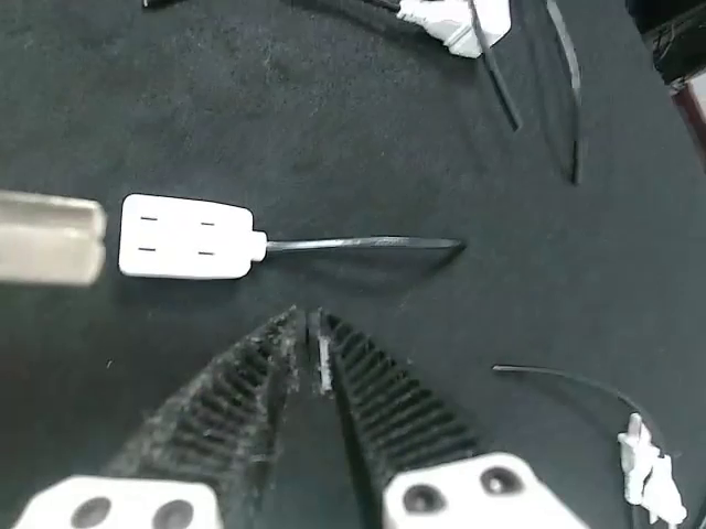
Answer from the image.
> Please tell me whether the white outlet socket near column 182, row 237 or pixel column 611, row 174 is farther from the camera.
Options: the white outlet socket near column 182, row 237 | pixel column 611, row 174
pixel column 611, row 174
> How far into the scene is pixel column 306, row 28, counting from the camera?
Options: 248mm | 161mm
248mm
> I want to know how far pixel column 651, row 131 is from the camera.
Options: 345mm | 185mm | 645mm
345mm
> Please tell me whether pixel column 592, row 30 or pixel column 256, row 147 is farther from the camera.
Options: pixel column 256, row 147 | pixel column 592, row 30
pixel column 592, row 30
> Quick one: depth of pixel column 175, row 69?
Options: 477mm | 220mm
220mm
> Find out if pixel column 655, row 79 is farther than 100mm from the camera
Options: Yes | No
Yes
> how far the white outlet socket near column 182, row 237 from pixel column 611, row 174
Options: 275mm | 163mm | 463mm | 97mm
275mm
